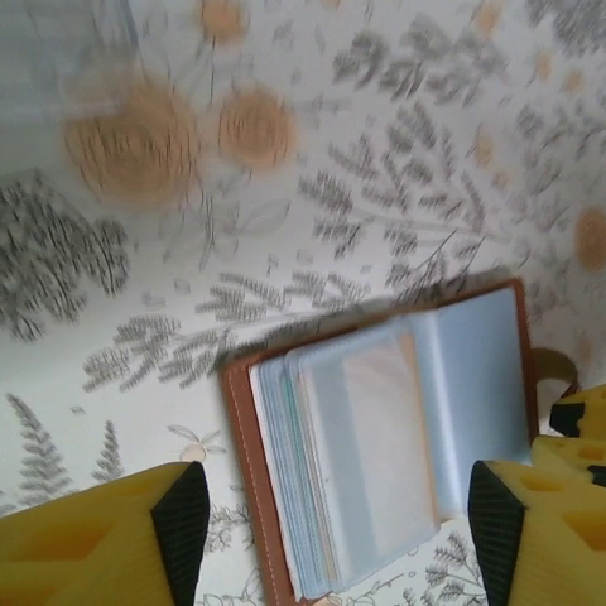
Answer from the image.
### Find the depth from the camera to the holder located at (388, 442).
I'd say 0.199 m.

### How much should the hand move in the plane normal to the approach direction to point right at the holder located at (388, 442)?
The gripper should go 0.022 m right and 0.065 m down.

